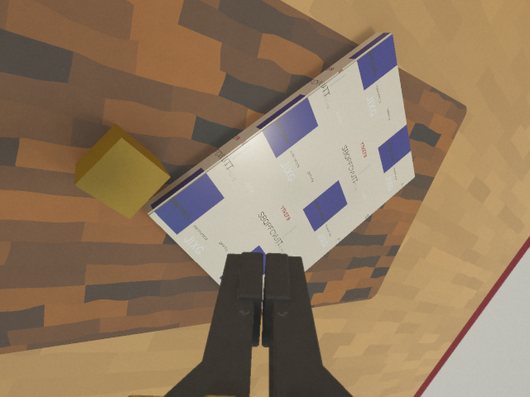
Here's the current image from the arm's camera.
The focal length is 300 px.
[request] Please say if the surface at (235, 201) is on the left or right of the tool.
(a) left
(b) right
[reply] (a) left
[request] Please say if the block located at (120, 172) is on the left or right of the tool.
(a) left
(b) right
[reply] (a) left
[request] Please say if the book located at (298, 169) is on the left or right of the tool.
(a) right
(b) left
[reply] (a) right
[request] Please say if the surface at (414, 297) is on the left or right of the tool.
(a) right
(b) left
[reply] (a) right
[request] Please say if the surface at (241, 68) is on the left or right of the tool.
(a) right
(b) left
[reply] (b) left
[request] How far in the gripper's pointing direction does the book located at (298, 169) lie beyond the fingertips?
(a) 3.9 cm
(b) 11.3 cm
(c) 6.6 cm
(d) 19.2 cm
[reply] (b) 11.3 cm
